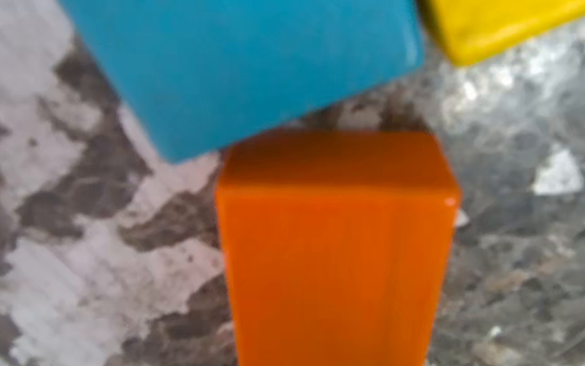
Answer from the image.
In camera coordinates, the spot at (77,191) has a depth of 6.8 cm.
Looking at the spot at (497,85) and the spot at (502,327), the camera sits closer to the spot at (497,85).
The distance from the spot at (94,213) to the spot at (309,120) is 3.7 cm.
